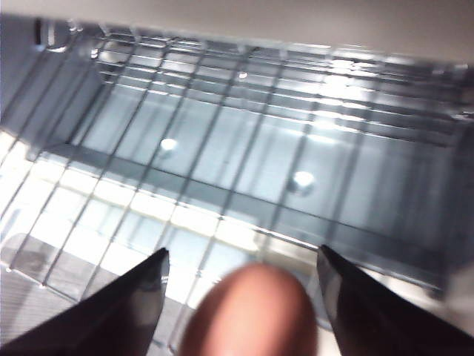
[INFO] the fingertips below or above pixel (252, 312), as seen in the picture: above
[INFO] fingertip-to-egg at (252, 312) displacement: right by 0.2 cm, down by 0.6 cm, back by 2.1 cm
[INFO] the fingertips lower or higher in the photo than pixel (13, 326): higher
